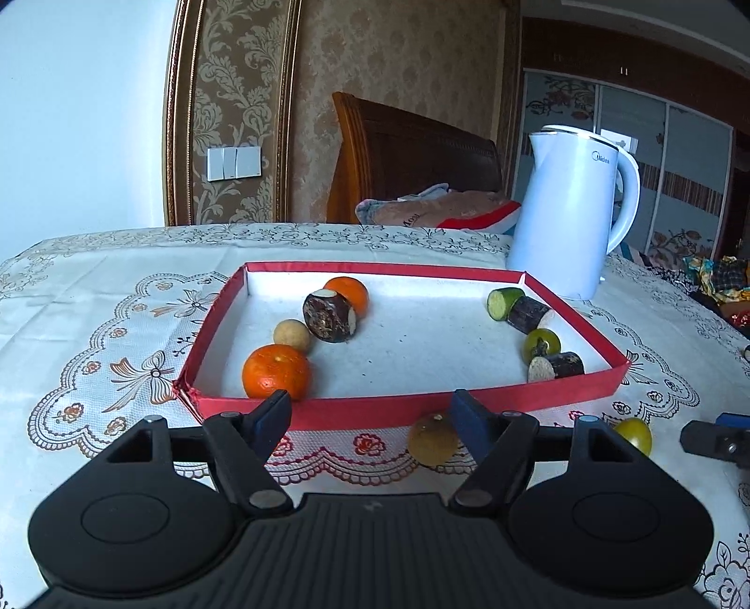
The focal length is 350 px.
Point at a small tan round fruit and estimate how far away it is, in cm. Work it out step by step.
Pixel: (292, 334)
Opposite edges: (275, 327), (313, 341)
Size in the image = sqrt((313 - 275)**2 + (341 - 327)**2) = 40 px
Real size ~ 3.0 cm
Distance from the camera = focal length * real size / size in the image = 350 * 3.0 / 40 = 26.2 cm
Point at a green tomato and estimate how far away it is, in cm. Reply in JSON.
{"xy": [543, 342], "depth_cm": 25.1}
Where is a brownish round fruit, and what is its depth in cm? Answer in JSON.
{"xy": [432, 439], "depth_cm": 17.6}
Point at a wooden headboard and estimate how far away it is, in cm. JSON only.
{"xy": [413, 155], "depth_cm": 145.2}
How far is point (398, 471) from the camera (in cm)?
17.6
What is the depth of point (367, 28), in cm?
108.1
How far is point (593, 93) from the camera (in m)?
2.481
